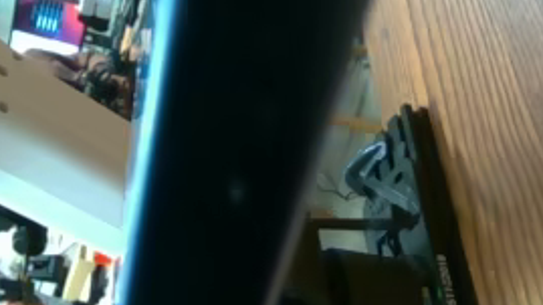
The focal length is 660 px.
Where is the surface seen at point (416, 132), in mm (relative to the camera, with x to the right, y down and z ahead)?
(104, -15, 498)

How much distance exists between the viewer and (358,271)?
403mm

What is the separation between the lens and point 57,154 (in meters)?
0.269

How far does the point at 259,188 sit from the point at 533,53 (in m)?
0.410

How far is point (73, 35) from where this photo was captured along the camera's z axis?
3203mm

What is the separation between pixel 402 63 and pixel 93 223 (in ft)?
1.130

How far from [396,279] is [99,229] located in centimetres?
19.8

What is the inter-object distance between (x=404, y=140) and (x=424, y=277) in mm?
113

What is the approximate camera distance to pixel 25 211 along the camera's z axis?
28.4 cm

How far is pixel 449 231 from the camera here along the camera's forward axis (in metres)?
0.447

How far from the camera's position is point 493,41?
0.455 metres

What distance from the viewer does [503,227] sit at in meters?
0.412

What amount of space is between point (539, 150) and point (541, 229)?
1.79 inches

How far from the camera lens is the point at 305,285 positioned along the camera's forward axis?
361 millimetres

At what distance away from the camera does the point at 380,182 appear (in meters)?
0.511

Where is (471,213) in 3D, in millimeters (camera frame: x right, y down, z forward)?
(126, 38, 442)

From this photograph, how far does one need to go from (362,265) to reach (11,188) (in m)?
0.223

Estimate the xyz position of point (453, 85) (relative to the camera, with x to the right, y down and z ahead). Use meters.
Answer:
(0.127, -0.048, 0.487)
